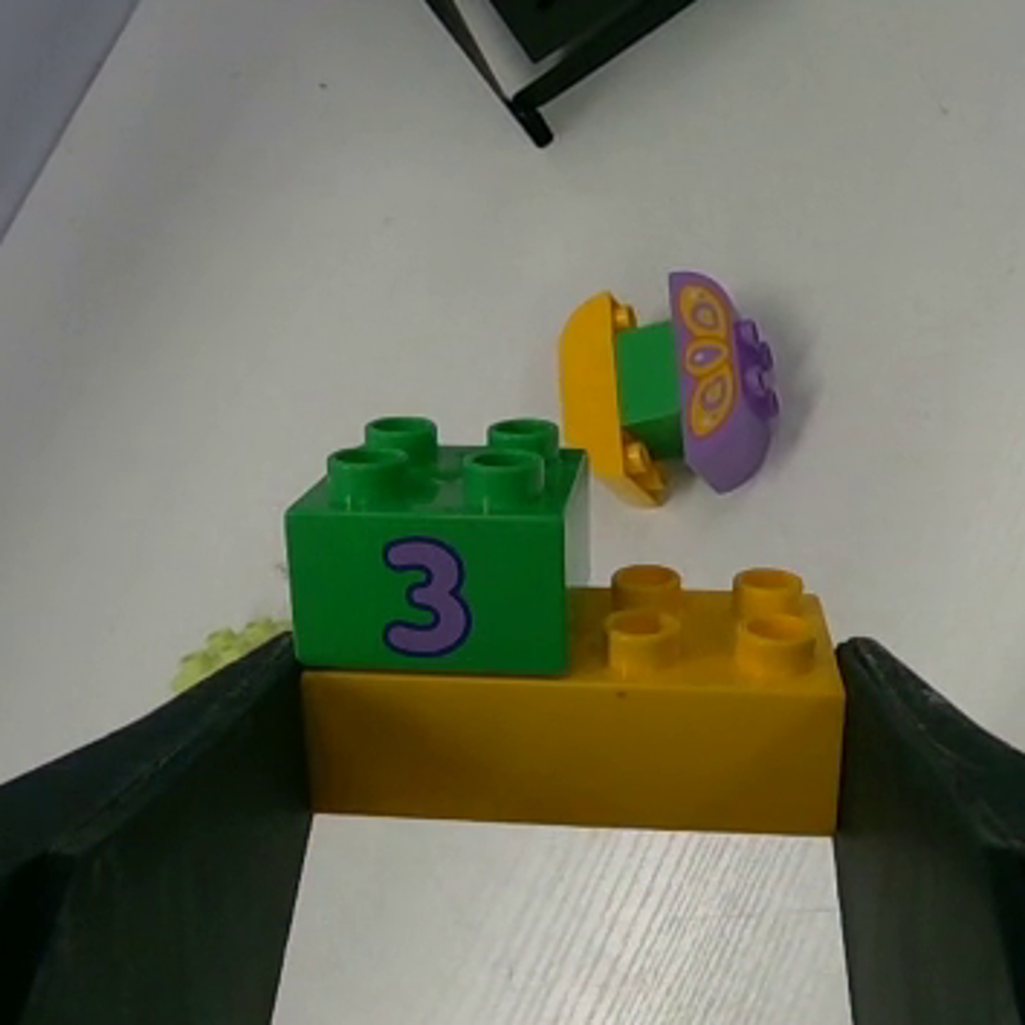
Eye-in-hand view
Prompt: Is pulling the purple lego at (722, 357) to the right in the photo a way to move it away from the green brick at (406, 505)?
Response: Yes.

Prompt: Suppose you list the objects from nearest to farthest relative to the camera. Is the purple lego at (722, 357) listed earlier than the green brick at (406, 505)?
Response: No.

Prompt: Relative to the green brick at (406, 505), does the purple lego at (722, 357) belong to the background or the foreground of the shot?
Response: The background.

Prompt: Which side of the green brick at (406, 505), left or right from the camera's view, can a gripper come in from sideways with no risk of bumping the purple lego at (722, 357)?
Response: Left.

